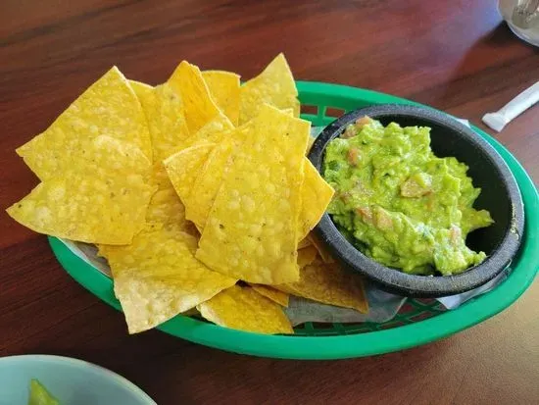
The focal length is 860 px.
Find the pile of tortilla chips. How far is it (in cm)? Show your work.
Pixel: (190, 195)
Opposite edges: (46, 130), (361, 283)
Size in the image = √((361 - 46)² + (283 - 130)²) = 350 px
Real size ≈ 17.1 cm
Distance = focal length × real size / size in the image = 860 × 17.1 / 350 = 42.0 cm
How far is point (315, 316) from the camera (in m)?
0.429
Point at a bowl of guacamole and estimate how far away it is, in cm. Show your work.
Pixel: (416, 201)
Opposite edges: (320, 134), (509, 262)
Size in the image = √((509 - 320)² + (262 - 134)²) = 228 px
Real size ≈ 11.1 cm
Distance = focal length × real size / size in the image = 860 × 11.1 / 228 = 41.9 cm
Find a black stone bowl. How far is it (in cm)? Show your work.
Pixel: (489, 199)
Opposite edges: (334, 121), (509, 262)
Size in the image = √((509 - 334)² + (262 - 121)²) = 225 px
Real size ≈ 11.2 cm
Distance = focal length × real size / size in the image = 860 × 11.2 / 225 = 42.8 cm
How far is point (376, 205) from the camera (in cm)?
41.3
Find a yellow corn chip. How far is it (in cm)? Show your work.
Pixel: (259, 205)
Opposite edges: (241, 278), (282, 113)
Size in the image = √((282 - 241)² + (278 - 113)²) = 170 px
Real size ≈ 8.1 cm
Distance = focal length × real size / size in the image = 860 × 8.1 / 170 = 41.0 cm
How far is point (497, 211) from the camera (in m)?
0.431
